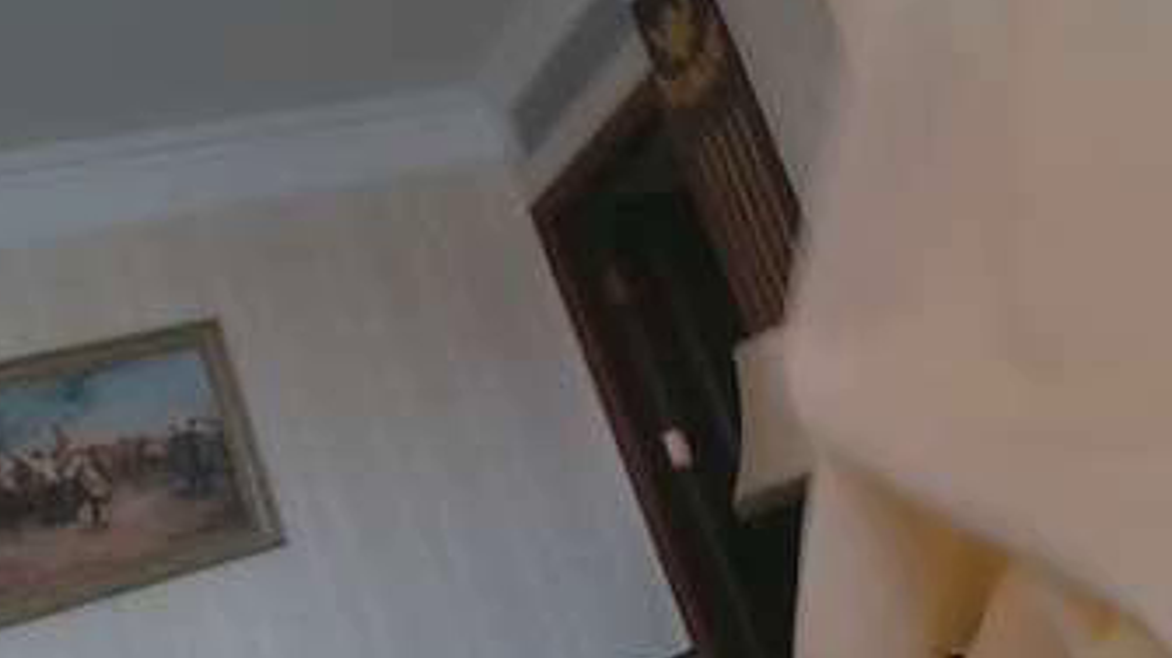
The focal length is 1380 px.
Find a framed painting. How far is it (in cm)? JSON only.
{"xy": [71, 467], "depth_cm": 328.9}
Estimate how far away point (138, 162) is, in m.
3.587
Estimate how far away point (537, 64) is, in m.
3.790
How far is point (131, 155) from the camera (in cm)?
358.5
